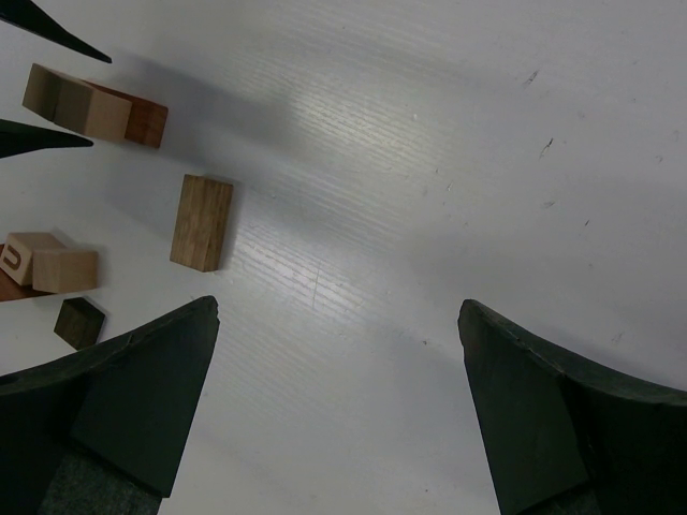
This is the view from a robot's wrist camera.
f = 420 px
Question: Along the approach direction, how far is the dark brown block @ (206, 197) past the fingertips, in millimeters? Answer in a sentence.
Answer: Ignoring sideways offset, the dark brown block @ (206, 197) is ahead of the fingertips along the tool axis by 118 mm.

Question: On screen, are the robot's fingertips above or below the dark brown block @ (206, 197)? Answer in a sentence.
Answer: The robot's fingertips appear below the dark brown block @ (206, 197) in the picture.

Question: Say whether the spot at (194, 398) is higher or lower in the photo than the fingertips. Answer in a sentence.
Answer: The spot at (194, 398) is lower in the photo.

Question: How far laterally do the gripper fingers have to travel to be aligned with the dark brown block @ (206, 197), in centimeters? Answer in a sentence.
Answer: The left-right offset of the dark brown block @ (206, 197) with respect to the end effector is 8.9 cm to the left.

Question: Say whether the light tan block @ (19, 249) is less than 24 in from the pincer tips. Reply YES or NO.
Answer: YES

